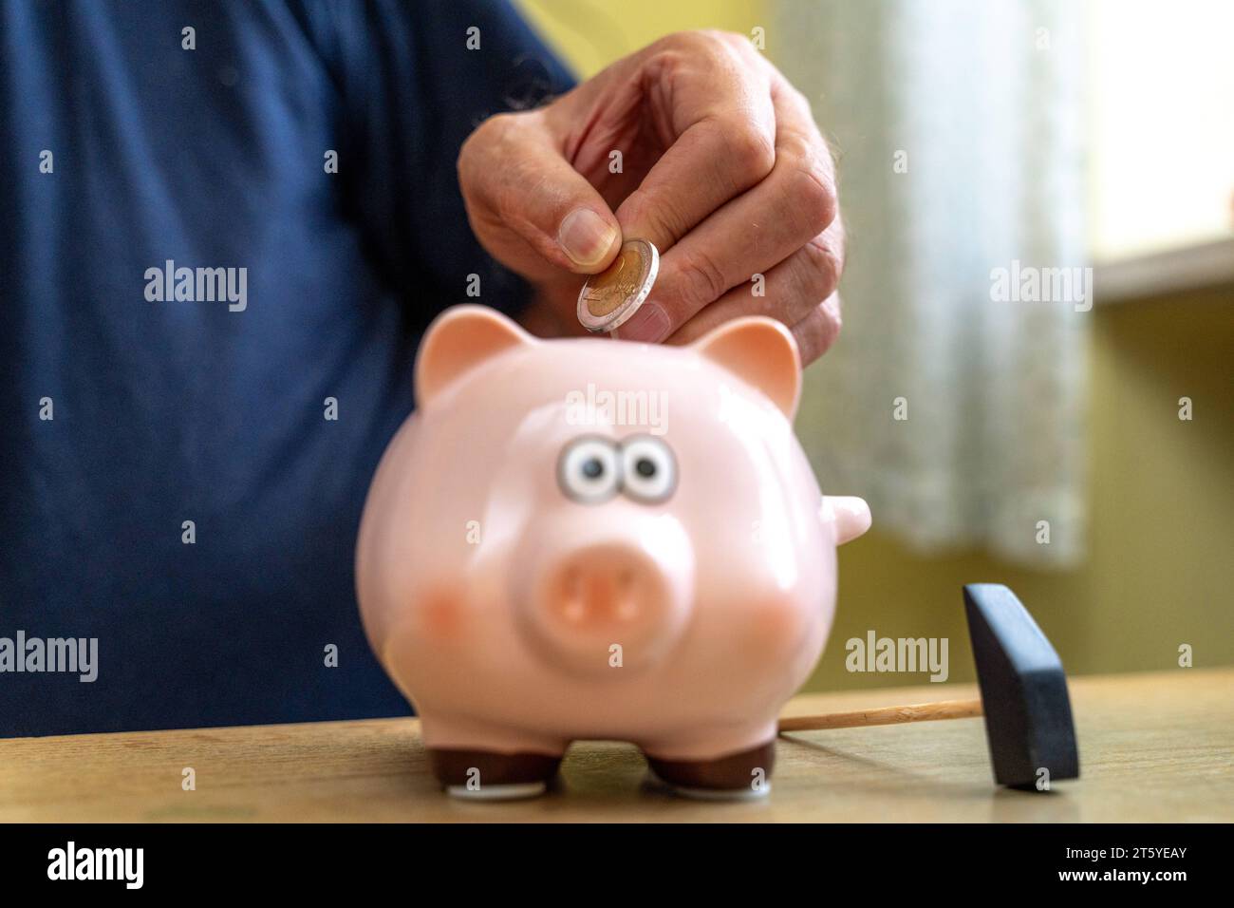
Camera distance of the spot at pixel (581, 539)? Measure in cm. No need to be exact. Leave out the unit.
34
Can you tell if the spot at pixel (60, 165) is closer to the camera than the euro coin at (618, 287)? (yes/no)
No.
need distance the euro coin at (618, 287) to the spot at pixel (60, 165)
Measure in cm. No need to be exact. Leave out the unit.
23
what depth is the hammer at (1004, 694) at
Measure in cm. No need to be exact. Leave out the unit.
38
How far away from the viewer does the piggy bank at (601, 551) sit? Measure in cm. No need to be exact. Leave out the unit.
34
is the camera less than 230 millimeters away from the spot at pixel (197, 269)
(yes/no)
No.
